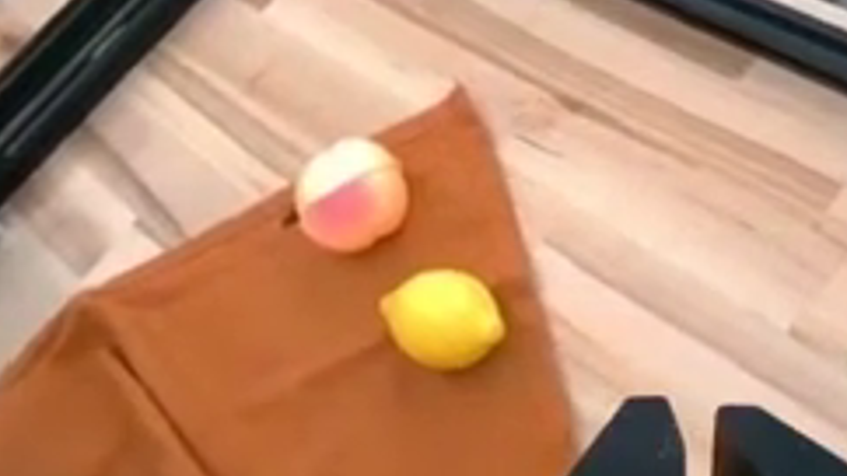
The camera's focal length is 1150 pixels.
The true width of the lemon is 1.8 inches.
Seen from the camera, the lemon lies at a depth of 19.0 inches.
